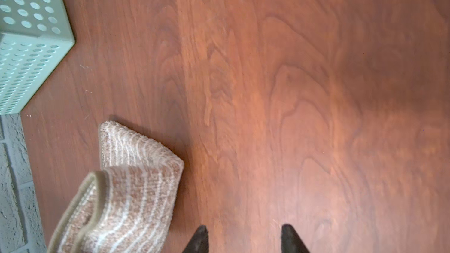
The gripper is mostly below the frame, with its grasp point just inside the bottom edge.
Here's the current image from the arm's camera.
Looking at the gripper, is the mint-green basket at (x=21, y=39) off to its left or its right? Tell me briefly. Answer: Looks like left.
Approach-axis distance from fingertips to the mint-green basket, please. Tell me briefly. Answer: 0.213 m more.
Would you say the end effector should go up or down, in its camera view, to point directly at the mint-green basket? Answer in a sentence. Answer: It's up.
